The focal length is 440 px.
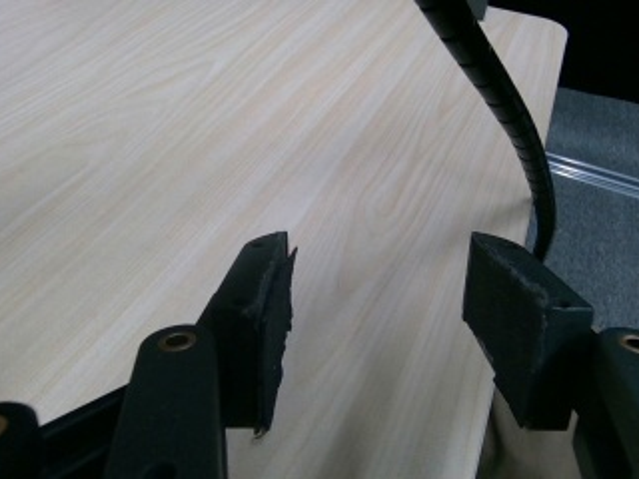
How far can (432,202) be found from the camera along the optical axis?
0.228m

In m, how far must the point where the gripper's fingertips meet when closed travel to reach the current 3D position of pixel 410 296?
0.082

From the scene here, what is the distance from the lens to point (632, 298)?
0.924m

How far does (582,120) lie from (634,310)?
0.713 metres

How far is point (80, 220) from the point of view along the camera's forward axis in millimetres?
217

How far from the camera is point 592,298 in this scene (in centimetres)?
92.5

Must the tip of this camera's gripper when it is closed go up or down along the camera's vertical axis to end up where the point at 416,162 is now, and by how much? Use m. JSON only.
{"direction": "up", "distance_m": 0.052}

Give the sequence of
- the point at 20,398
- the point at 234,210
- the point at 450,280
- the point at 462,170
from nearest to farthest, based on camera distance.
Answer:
the point at 20,398
the point at 450,280
the point at 234,210
the point at 462,170

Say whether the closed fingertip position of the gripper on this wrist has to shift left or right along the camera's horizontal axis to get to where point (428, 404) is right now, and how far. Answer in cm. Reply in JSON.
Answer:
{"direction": "right", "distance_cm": 2.5}

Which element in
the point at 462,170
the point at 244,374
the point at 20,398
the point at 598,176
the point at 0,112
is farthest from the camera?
the point at 598,176

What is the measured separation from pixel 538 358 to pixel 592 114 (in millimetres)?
1612

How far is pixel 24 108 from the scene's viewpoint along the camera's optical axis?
0.277 m

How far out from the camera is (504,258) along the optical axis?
8.7 centimetres

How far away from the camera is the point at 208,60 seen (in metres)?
0.320

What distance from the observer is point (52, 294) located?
0.621ft

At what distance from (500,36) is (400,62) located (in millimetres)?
106

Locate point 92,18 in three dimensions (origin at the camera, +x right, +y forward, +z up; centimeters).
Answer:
(-18.3, 35.8, 17.9)

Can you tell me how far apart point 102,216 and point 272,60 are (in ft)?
0.572

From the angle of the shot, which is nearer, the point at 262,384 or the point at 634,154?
the point at 262,384

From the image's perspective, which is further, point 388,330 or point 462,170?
point 462,170

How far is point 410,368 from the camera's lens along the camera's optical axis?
0.551 ft

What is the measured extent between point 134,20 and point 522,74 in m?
0.310

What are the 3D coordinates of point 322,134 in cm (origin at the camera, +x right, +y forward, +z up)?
(0.2, 26.5, 6.4)

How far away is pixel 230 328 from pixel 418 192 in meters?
0.178

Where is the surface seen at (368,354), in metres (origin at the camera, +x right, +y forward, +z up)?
(0.020, 0.172, -0.046)

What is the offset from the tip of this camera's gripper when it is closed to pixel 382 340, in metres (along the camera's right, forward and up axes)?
(0.010, 0.063, -0.034)

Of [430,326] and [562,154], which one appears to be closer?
[430,326]
